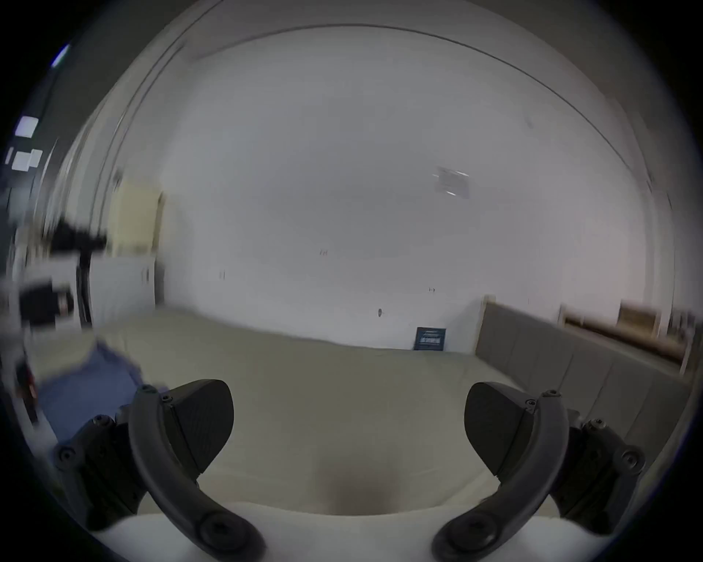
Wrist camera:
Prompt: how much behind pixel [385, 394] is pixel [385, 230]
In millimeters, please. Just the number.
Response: 461

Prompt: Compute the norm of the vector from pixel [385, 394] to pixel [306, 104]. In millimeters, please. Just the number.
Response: 1664

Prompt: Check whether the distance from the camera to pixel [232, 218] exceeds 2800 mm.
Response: No.

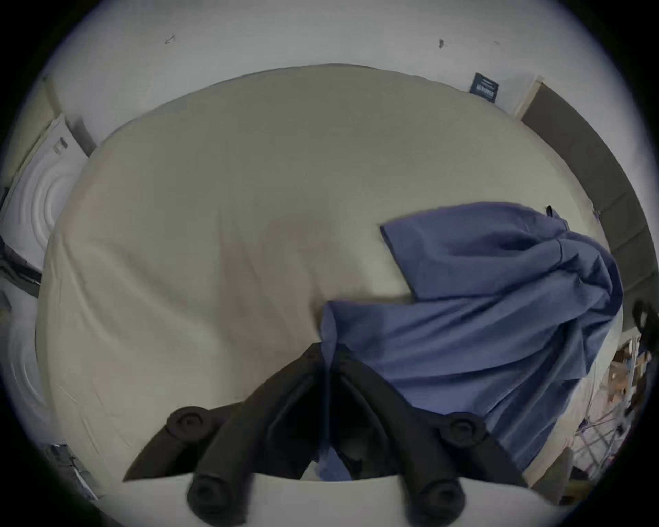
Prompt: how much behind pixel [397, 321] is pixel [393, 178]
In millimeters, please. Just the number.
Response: 63

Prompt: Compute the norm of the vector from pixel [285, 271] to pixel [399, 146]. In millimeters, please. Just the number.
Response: 223

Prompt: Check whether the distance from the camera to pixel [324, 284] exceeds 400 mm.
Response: No.

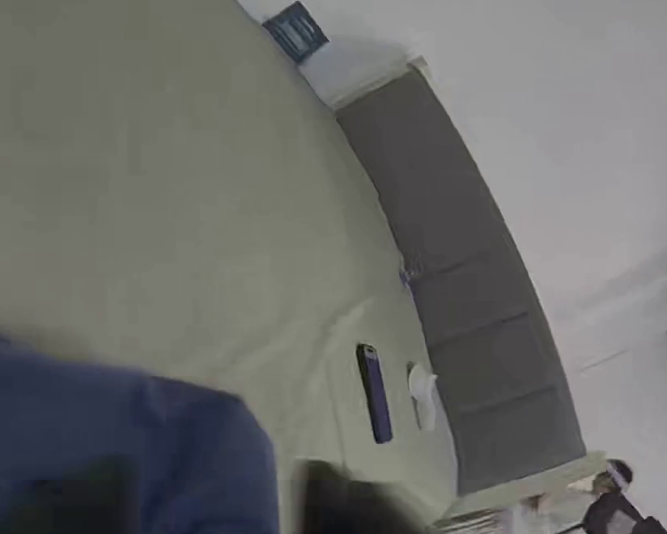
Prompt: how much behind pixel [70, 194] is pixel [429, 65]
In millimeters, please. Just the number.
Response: 1205

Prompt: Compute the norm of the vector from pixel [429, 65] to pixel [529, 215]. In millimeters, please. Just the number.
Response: 1451

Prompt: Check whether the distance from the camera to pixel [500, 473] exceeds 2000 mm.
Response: No.

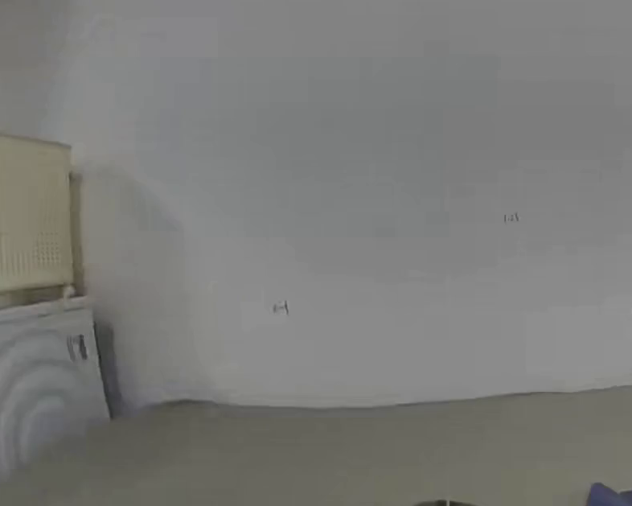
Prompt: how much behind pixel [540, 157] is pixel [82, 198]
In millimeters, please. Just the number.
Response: 444

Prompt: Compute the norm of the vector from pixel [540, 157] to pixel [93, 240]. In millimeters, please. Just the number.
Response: 1452

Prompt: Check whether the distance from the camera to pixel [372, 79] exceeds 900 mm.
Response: Yes.

